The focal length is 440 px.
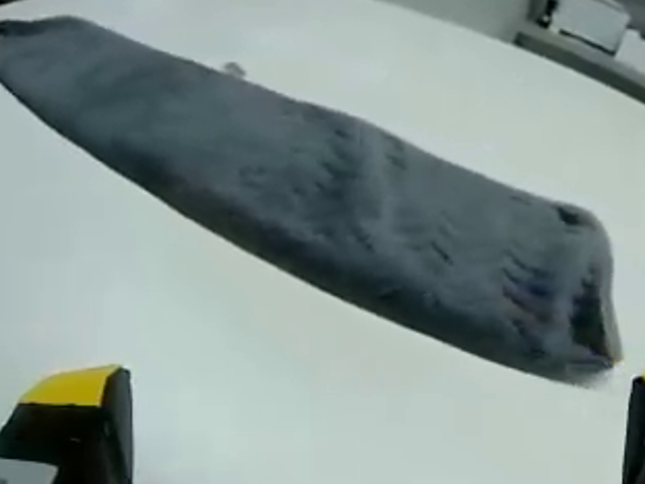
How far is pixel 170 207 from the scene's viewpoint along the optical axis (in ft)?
0.852

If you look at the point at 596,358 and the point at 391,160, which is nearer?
the point at 596,358

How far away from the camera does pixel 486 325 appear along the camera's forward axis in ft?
0.699

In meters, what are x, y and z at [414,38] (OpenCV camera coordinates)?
(0.166, -0.373, 0.730)

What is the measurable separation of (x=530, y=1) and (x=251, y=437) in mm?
2709

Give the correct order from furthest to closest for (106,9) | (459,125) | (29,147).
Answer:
(106,9) → (459,125) → (29,147)

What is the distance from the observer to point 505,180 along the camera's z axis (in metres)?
0.359

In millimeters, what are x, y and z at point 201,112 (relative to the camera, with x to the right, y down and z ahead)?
(-100, -102, 336)

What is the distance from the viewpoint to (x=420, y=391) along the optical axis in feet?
0.628

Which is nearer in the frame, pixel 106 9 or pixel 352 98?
pixel 352 98

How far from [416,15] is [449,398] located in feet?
3.254

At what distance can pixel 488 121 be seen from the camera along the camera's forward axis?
46.5cm

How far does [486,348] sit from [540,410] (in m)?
0.044

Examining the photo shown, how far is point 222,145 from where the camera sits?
0.991 ft

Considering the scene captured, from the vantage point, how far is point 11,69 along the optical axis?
0.354 metres

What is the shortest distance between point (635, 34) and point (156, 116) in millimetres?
2207

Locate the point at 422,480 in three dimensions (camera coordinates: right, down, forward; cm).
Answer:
(3.8, 9.9, 15.7)

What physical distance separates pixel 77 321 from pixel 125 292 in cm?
3.0

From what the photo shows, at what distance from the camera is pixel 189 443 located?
0.510 ft

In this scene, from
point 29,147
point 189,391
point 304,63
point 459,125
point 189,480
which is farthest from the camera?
point 304,63

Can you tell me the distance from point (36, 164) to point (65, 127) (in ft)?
0.166

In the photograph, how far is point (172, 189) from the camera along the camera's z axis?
0.266m

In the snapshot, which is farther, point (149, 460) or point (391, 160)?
point (391, 160)
